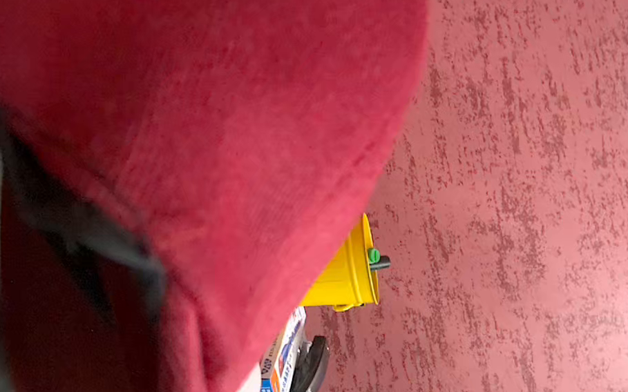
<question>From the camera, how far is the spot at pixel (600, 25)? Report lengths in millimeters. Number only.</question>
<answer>648</answer>
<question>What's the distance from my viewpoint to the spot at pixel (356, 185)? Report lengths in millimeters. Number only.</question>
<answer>98</answer>
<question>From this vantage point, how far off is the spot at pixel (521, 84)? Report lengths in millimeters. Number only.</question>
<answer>668</answer>
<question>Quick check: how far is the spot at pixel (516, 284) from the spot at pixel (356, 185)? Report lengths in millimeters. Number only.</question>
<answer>659</answer>
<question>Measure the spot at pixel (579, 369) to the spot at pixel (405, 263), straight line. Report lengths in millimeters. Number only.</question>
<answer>233</answer>
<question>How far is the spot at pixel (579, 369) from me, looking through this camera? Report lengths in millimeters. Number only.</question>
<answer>705</answer>
